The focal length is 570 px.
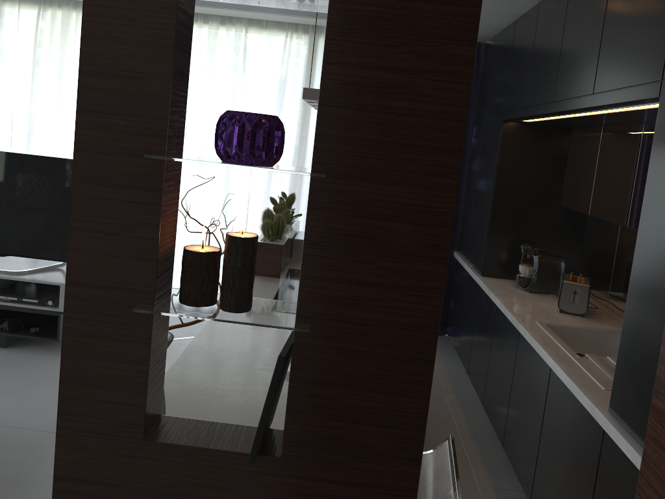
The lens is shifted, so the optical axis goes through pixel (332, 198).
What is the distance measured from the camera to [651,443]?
1.50 metres

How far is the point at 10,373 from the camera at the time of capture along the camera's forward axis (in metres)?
3.46

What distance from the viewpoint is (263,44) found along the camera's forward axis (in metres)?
5.02

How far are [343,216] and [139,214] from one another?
39 centimetres

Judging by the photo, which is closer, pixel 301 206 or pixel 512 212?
pixel 512 212

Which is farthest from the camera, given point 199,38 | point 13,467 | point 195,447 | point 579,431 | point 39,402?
point 199,38

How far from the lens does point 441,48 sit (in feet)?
3.41

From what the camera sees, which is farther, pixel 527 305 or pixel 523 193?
pixel 523 193

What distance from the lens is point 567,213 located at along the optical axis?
4001mm

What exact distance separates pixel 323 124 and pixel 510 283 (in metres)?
3.22

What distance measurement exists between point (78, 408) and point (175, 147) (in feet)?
1.81

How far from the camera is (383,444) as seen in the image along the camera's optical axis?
1.12 metres

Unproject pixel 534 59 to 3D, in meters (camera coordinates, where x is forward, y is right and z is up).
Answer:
(3.37, 1.19, 0.81)

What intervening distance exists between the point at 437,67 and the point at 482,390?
3137 millimetres

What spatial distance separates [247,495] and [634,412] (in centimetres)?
135

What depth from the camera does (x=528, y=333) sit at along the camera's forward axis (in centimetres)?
286

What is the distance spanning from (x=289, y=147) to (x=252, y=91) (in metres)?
0.58

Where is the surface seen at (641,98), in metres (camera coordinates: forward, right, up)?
(2.04, 1.10, 0.35)

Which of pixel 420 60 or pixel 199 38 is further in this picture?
pixel 199 38

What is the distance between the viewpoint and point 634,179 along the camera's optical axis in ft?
9.82

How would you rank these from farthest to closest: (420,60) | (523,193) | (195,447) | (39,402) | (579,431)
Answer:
1. (523,193)
2. (39,402)
3. (579,431)
4. (195,447)
5. (420,60)

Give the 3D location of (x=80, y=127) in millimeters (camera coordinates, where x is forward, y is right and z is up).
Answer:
(1080, -475, 133)

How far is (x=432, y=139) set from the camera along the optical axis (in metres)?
1.06
